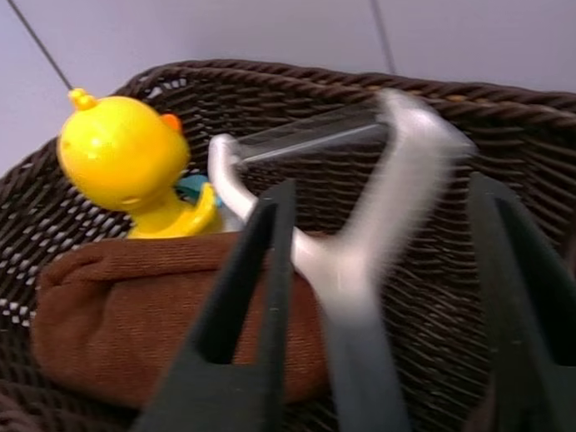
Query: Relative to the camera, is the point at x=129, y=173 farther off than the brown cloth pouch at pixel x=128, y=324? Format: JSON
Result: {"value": true}
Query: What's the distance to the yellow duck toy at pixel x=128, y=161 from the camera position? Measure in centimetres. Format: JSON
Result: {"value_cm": 26.4}
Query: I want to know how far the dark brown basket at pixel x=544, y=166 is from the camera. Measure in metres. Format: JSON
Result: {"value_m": 0.185}
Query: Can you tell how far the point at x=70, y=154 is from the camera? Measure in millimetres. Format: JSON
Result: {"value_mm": 263}
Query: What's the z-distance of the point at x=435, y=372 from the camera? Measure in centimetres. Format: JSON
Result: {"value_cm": 23.9}
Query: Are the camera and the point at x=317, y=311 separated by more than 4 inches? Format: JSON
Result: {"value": true}
